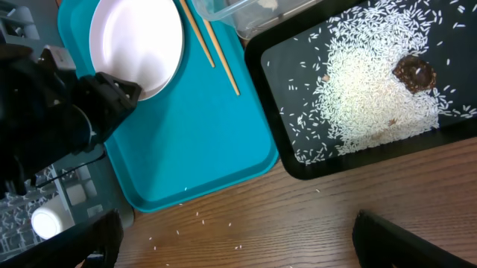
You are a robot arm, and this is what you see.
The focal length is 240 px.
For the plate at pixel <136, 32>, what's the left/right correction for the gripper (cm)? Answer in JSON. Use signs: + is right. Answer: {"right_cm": -16.6}
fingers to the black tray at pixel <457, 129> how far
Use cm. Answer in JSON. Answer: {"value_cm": 28.9}
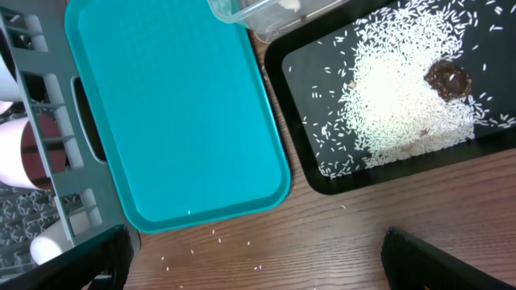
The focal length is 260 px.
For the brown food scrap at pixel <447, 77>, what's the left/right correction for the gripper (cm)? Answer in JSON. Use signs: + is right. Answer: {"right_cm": 18.4}
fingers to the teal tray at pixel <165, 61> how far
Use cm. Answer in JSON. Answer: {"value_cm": 36.4}
